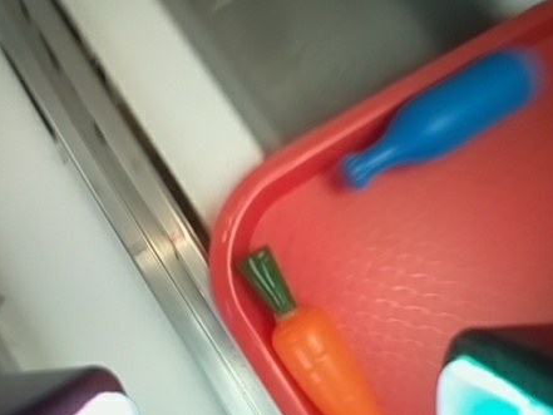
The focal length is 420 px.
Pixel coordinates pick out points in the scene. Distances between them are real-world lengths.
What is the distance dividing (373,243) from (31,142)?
182 millimetres

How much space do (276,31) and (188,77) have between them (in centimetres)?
5.4

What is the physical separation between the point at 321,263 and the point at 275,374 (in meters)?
0.06

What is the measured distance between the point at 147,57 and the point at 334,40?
0.10 m

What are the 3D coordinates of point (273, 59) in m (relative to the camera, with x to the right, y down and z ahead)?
(-0.001, -0.079, 0.228)

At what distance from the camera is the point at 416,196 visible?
213mm

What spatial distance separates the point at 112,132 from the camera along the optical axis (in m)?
0.21

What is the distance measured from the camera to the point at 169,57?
0.739 ft

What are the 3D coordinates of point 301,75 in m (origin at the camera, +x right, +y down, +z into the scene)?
(0.013, -0.070, 0.227)

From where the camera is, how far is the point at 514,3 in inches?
9.72

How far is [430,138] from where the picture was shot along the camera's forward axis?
0.20 m

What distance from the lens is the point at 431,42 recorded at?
23.5 centimetres

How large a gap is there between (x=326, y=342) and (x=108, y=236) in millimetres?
118

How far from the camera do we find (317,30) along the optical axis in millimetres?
233

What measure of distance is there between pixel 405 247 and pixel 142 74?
163 millimetres

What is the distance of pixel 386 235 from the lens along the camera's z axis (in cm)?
20.9

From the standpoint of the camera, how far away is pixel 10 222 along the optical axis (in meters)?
0.21

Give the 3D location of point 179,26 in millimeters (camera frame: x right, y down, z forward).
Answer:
(-52, -97, 229)
